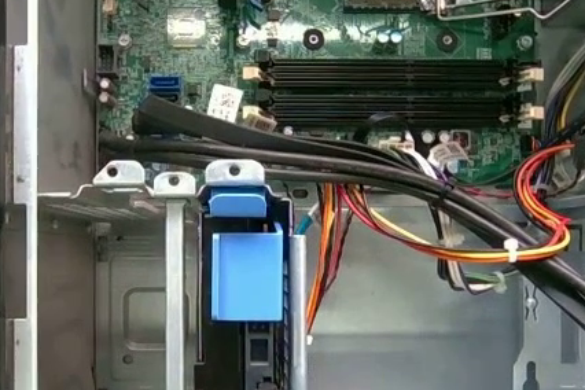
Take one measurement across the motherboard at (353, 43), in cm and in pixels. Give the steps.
True size ≈ 24.5 cm
Edges: (98, 38), (536, 48)
Apparent size = sqrt((536 - 98)^2 + (48 - 38)^2) = 438 px
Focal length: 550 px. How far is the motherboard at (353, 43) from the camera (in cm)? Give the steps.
Distance from the camera = focal length * true size / apparent size = 550 * 24.5 / 438 = 30.8 cm
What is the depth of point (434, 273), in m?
0.320
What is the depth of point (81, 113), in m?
0.273
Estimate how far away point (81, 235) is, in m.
0.284
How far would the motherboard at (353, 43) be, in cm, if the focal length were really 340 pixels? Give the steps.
Distance from the camera = focal length * true size / apparent size = 340 * 24.5 / 438 = 19.0 cm
